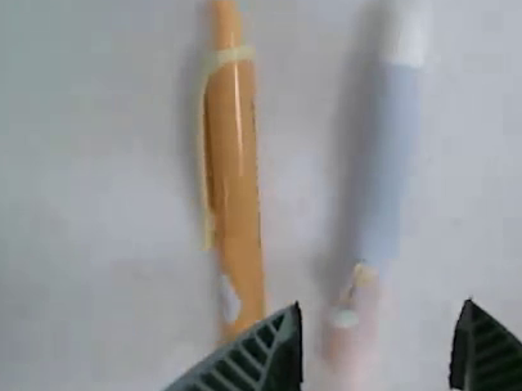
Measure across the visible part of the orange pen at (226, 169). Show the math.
Physical size ≈ 1.6 cm
Edge pixels: (198, 171), (257, 168)
Apparent size = √((257 - 198)² + (171 - 168)²) = 59 px
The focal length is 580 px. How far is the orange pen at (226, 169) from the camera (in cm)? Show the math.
Distance from the camera = focal length · physical size / apparent size = 580 · 1.6 / 59 = 15.7 cm
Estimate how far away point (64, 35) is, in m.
0.142
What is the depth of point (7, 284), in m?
0.155
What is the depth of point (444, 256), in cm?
16.2
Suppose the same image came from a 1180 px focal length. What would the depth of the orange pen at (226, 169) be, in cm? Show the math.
Distance from the camera = focal length · physical size / apparent size = 1180 · 1.6 / 59 = 32.0 cm
